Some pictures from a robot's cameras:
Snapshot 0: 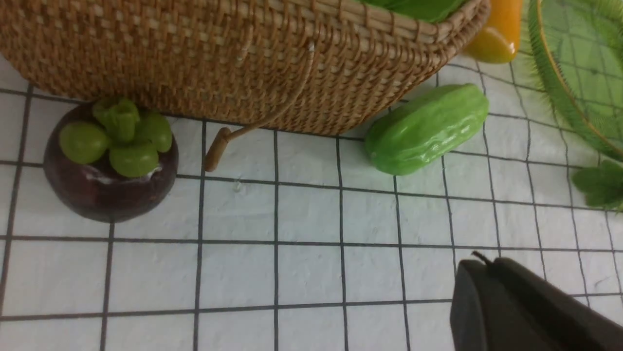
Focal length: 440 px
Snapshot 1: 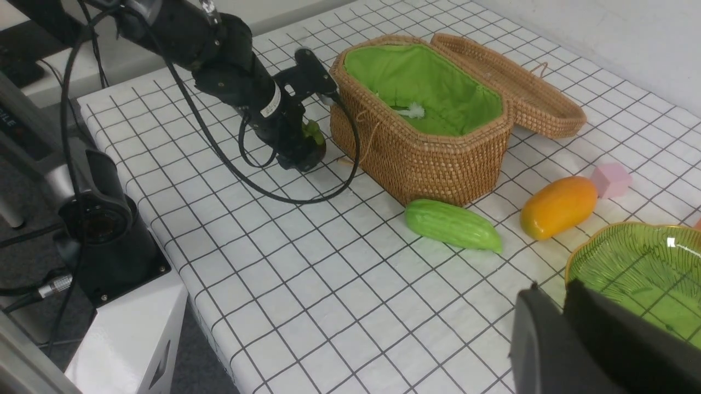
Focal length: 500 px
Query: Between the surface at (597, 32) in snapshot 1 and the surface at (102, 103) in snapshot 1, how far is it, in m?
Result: Best guess: 0.901 metres.
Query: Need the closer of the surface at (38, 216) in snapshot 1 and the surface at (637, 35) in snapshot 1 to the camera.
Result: The surface at (637, 35) in snapshot 1 sits closer.
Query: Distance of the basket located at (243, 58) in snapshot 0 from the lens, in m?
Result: The camera is 0.213 metres from the basket located at (243, 58) in snapshot 0.
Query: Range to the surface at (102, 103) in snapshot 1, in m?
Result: That's 0.865 metres.
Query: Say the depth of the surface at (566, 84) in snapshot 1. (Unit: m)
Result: It's 0.898 metres away.
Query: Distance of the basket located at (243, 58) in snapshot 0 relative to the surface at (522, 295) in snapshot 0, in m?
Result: About 0.164 metres apart.
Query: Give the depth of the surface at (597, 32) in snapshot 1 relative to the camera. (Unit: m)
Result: The depth is 0.927 metres.
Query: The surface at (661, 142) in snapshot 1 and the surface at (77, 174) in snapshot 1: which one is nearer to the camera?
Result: Closer: the surface at (77, 174) in snapshot 1
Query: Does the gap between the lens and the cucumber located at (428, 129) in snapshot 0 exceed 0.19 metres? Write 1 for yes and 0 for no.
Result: 1
